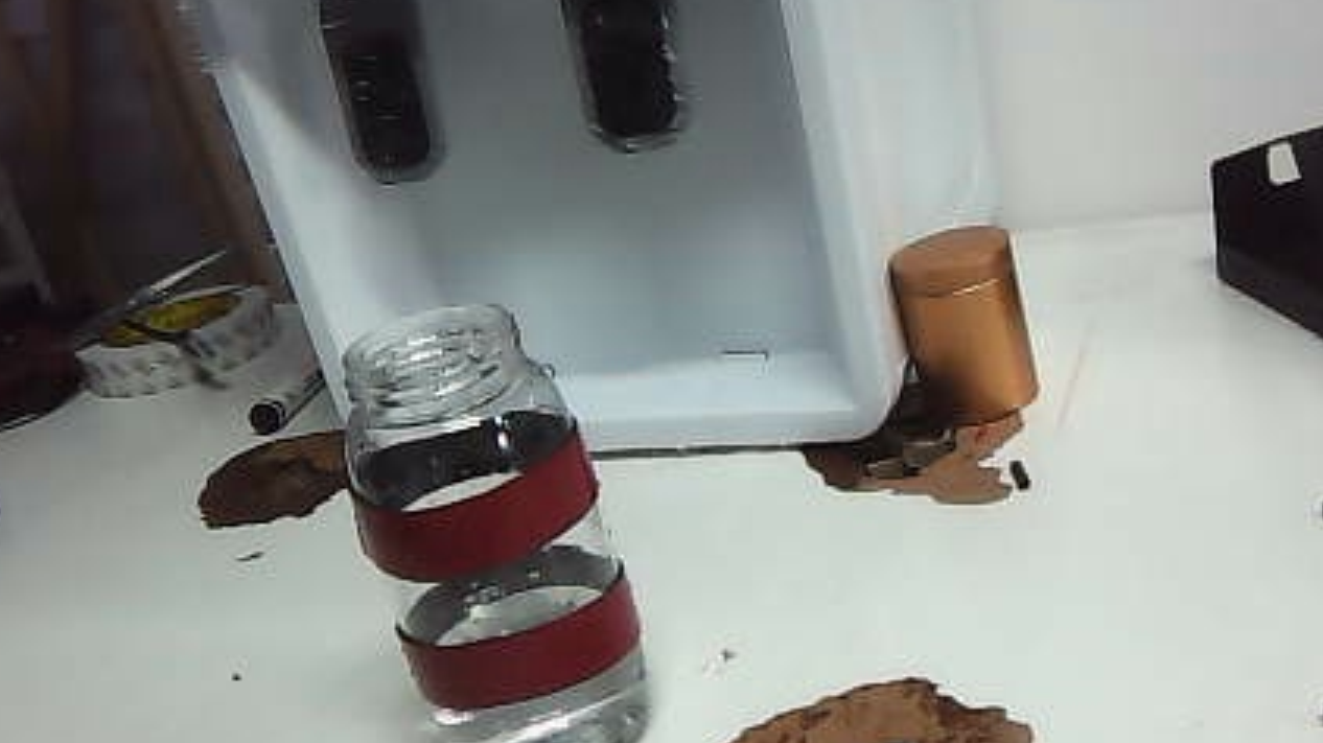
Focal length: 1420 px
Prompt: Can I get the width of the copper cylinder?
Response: The breadth of the copper cylinder is about 4.5 centimeters.

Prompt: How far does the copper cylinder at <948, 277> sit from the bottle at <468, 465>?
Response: The distance from the bottle at <468, 465> to the copper cylinder at <948, 277> is 23.7 centimeters.

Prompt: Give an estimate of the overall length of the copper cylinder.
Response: The estimated length of the copper cylinder is 7.4 centimeters.

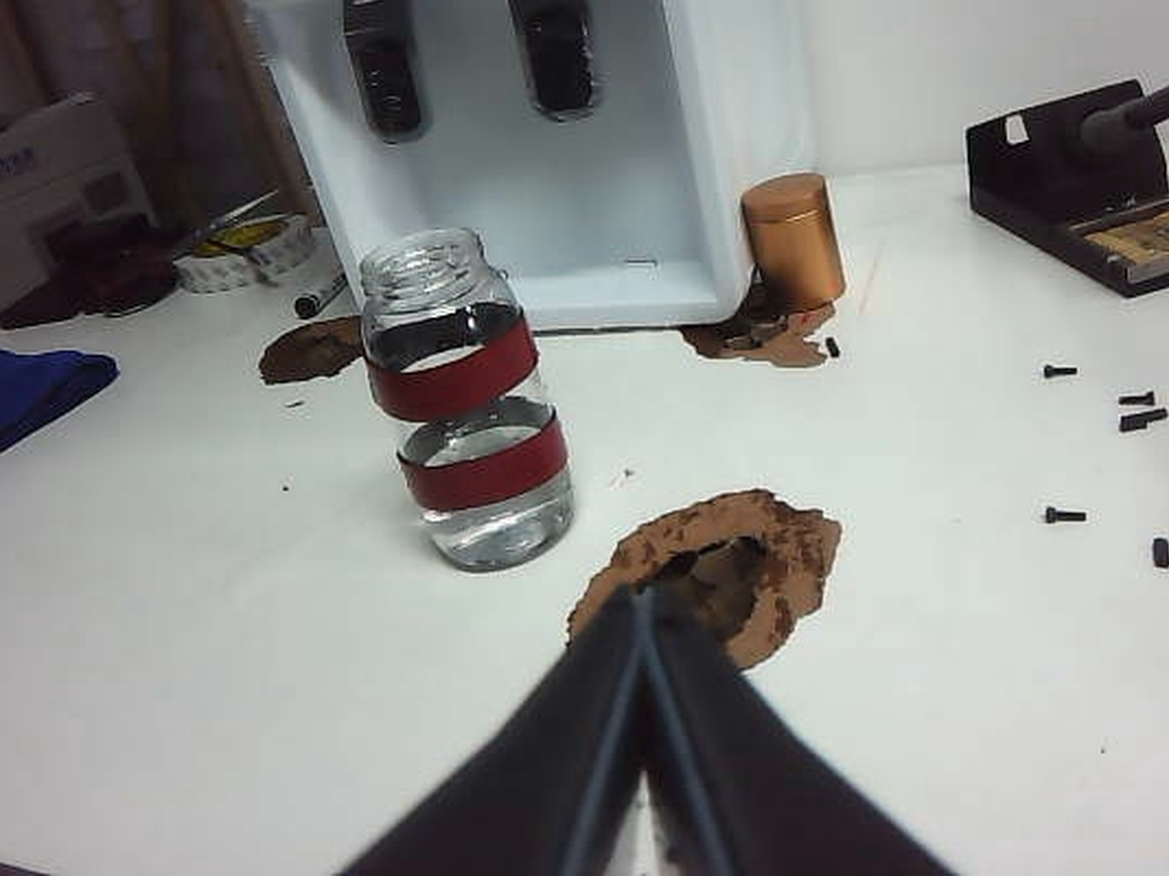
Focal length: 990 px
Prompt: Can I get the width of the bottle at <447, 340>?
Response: The breadth of the bottle at <447, 340> is about 5.6 centimeters.

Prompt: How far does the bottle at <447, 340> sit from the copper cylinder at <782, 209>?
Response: The distance from the copper cylinder at <782, 209> to the bottle at <447, 340> is 23.7 centimeters.

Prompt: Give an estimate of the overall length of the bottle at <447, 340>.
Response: The estimated length of the bottle at <447, 340> is 13.5 centimeters.

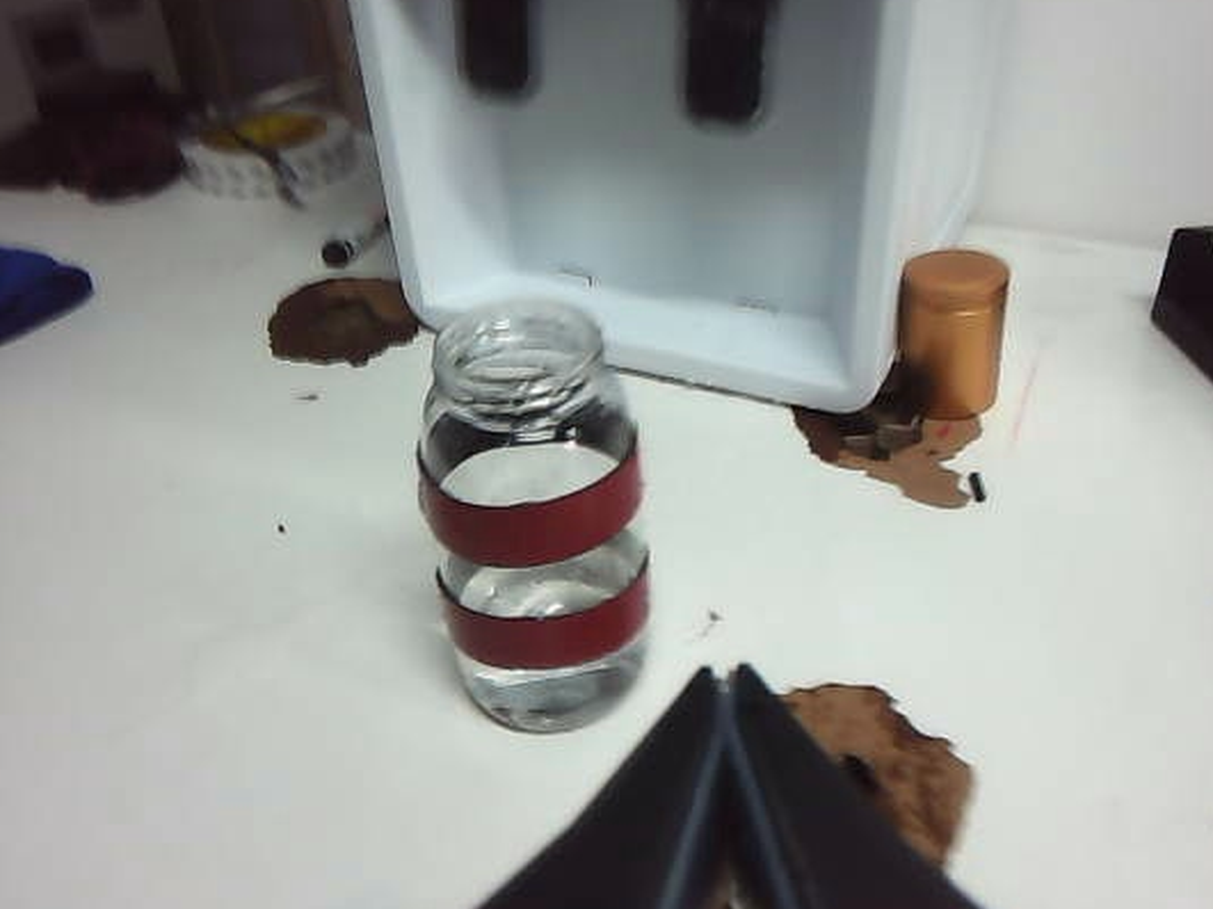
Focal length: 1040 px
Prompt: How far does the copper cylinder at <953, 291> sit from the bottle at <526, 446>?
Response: The distance from the bottle at <526, 446> to the copper cylinder at <953, 291> is 24.0 centimeters.

